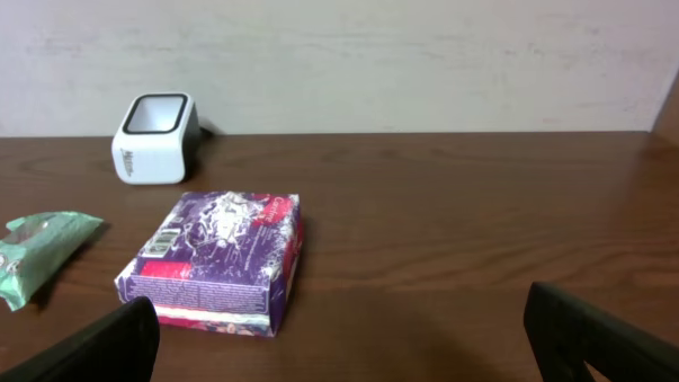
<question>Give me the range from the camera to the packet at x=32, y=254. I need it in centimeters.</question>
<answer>Depth: 29.6 centimeters.</answer>
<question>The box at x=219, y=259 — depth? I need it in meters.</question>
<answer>It's roughly 0.266 meters from the lens.</answer>
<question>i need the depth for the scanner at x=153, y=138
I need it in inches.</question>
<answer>Its depth is about 17.4 inches.</answer>
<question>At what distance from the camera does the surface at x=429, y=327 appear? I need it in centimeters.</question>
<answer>The depth is 28.4 centimeters.</answer>
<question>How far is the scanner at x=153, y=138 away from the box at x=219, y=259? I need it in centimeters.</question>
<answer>Looks like 25.2 centimeters.</answer>
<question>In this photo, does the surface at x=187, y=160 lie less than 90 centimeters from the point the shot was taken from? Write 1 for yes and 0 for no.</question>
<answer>1</answer>
